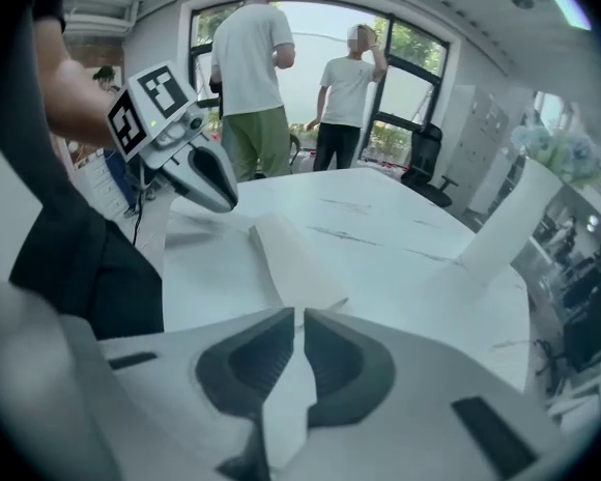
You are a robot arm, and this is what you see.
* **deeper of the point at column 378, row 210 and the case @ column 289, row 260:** The point at column 378, row 210.
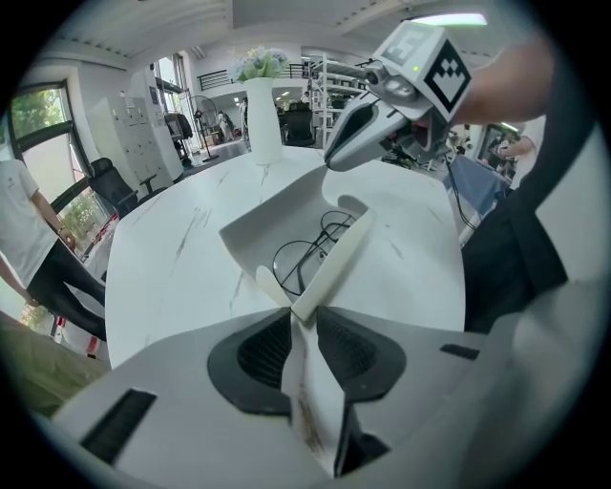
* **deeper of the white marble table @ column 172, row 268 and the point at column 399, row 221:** The point at column 399, row 221.
